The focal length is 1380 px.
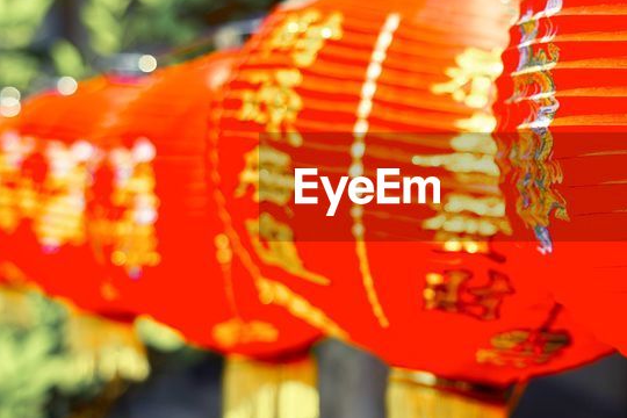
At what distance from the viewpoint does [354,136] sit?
5.05 feet

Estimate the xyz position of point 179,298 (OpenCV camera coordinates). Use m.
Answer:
(-0.20, 0.14, 2.15)

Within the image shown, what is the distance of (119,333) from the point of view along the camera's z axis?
9.05ft

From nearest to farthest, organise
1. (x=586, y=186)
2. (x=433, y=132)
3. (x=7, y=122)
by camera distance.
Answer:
(x=586, y=186) → (x=433, y=132) → (x=7, y=122)

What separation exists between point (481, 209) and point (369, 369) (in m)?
4.03

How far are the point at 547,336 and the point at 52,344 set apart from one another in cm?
470

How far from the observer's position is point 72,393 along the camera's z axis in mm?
5770

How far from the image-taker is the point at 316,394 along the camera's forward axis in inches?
83.1

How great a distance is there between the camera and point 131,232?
7.65ft

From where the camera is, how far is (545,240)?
1178mm

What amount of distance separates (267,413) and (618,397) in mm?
7552

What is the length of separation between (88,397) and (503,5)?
4424 millimetres

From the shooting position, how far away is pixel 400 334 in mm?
1575

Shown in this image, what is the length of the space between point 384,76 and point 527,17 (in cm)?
37

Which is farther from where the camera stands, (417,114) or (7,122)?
(7,122)

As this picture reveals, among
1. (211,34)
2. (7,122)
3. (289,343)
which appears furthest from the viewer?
(7,122)

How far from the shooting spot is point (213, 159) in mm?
1848

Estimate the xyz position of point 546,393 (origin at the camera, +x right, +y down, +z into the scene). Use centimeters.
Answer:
(170, 135, 1002)

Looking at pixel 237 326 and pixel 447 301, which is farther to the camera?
pixel 237 326

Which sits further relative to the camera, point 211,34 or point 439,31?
point 211,34

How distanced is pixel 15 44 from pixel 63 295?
374 centimetres

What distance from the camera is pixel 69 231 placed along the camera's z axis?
2.56 m

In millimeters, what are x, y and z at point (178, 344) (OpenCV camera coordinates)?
(-499, 504, 5276)
